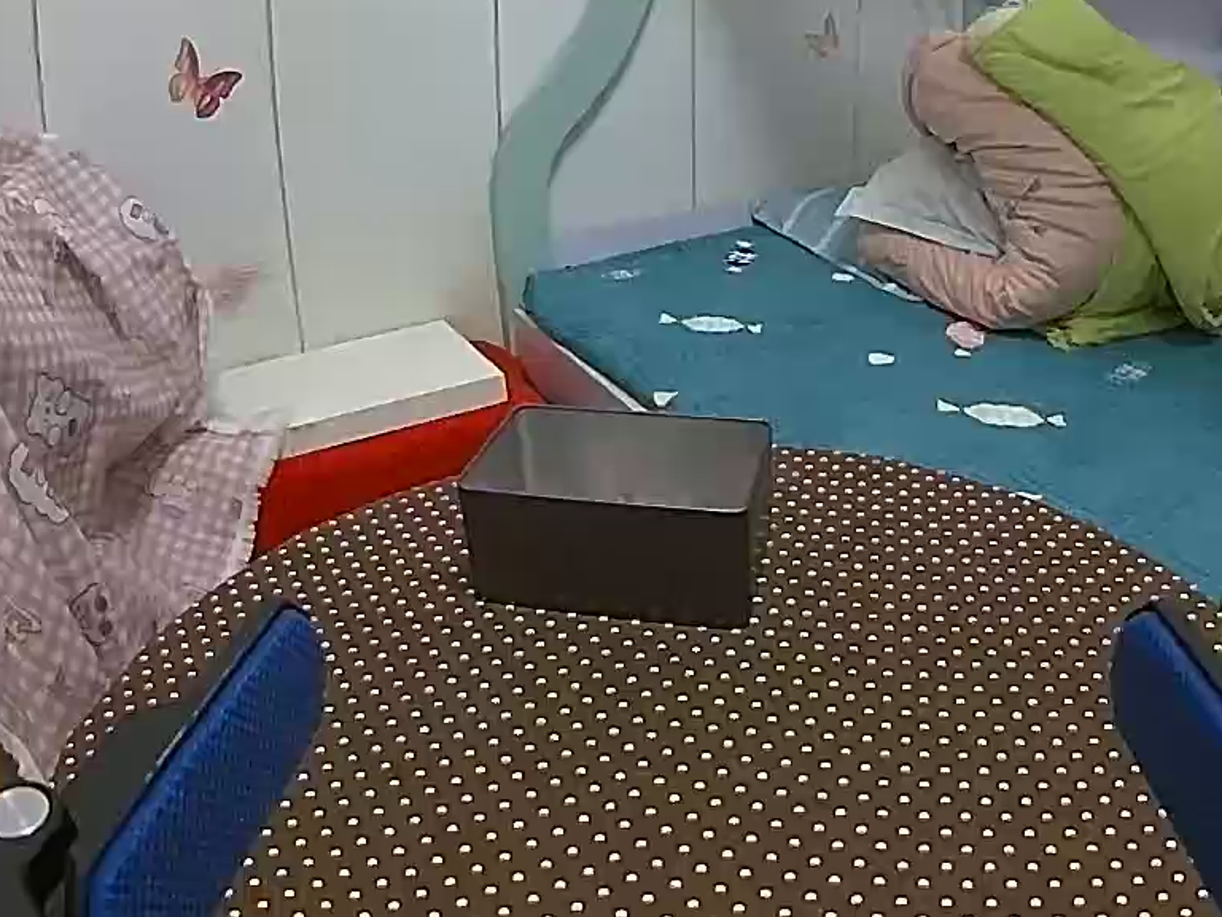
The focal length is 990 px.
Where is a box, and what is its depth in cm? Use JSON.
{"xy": [614, 515], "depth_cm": 44.7}
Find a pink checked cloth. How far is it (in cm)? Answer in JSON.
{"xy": [40, 492], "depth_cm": 77.3}
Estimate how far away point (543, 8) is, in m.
1.67
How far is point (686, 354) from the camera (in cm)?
149.0
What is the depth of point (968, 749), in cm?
37.7
